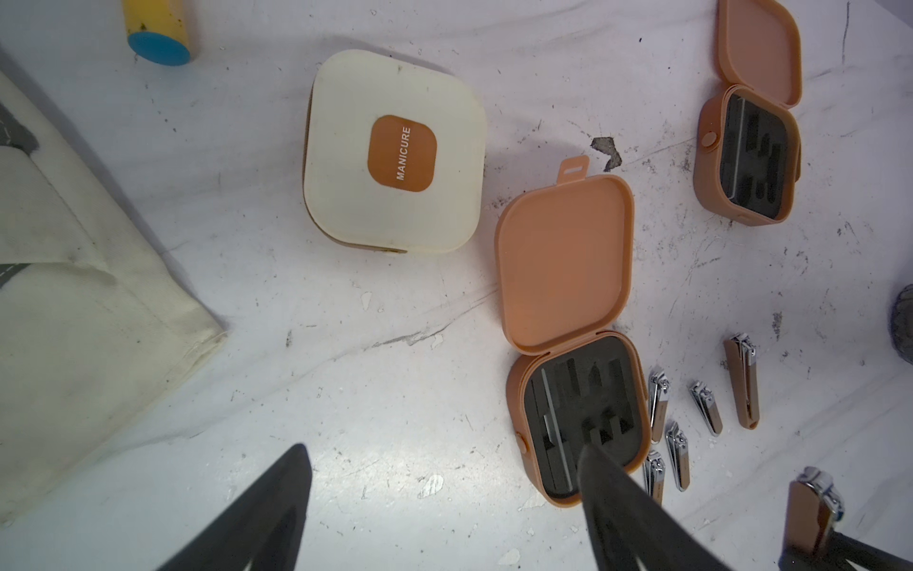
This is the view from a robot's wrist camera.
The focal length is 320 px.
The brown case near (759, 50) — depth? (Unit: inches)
Roughly 12.4 inches.
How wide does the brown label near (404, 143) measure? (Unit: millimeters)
40 millimeters
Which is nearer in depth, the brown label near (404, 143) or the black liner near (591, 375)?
The brown label is the nearer one.
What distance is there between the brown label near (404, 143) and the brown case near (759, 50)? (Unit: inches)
approx 14.8 inches
